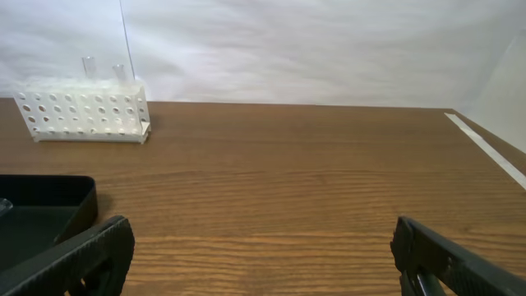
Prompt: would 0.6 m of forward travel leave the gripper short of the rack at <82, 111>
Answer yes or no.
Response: no

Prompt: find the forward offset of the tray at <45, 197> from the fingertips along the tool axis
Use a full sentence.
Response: The fingertips would draw level with the tray at <45, 197> after a forward move of 0.147 m.

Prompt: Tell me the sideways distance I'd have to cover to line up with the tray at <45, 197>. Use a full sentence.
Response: Seen from the wrist camera, the tray at <45, 197> is offset from the fingertips by 0.268 m left.

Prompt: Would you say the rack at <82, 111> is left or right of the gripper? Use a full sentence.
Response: To line up with the rack at <82, 111>, the gripper must shift left.

